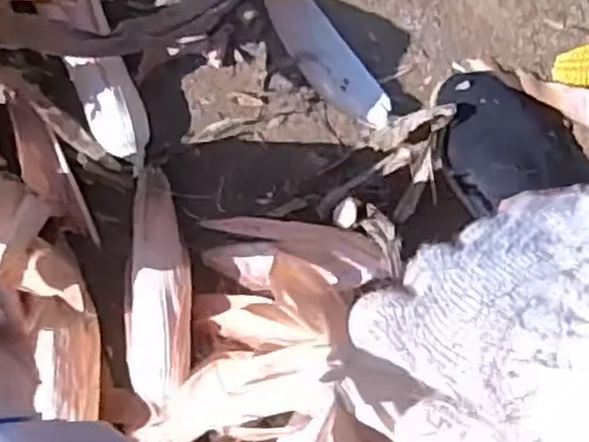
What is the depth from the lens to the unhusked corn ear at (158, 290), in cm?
72.8
